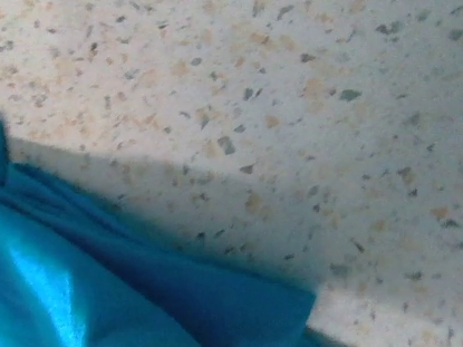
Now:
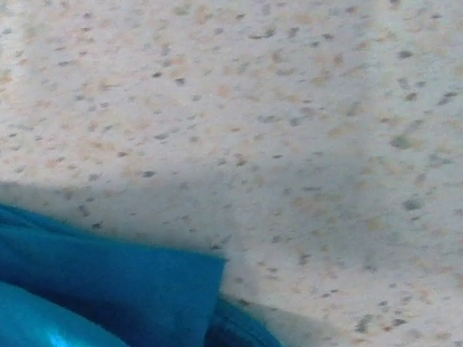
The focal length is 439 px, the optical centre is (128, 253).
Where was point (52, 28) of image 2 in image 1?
out of view
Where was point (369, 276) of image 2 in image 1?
out of view
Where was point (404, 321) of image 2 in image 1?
out of view
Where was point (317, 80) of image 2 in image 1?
out of view
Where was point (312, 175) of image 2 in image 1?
out of view
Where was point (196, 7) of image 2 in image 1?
out of view
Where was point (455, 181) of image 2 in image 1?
out of view
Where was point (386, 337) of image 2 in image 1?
out of view
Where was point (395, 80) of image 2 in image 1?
out of view
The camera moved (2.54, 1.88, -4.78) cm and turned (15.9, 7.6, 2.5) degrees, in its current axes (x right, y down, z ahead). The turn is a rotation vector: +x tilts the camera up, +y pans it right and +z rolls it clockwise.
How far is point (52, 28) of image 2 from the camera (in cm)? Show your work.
In image 1: out of view, so can't triangulate
Estimated depth ≈ 15.5 cm
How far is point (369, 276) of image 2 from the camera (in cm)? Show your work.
In image 1: out of view, so can't triangulate
Estimated depth ≈ 12.5 cm
